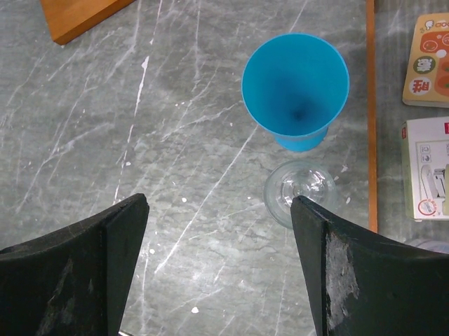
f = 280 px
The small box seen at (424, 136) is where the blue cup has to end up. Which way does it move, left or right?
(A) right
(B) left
(A) right

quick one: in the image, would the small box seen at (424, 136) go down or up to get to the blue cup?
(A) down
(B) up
(B) up

